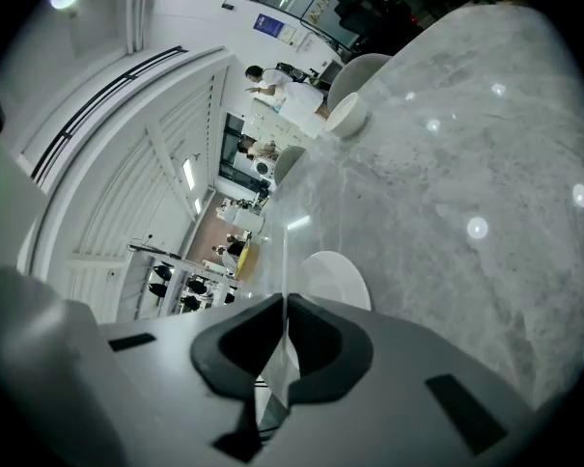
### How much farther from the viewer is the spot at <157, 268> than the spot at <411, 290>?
The spot at <157, 268> is farther by 121.4 centimeters.

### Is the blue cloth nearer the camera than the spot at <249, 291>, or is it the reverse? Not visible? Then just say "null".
null

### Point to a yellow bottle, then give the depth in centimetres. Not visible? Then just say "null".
null

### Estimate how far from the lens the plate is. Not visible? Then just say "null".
About 16.9 centimeters from the camera.

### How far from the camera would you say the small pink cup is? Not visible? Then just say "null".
null

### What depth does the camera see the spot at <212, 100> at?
Maybe 233.0 centimeters.

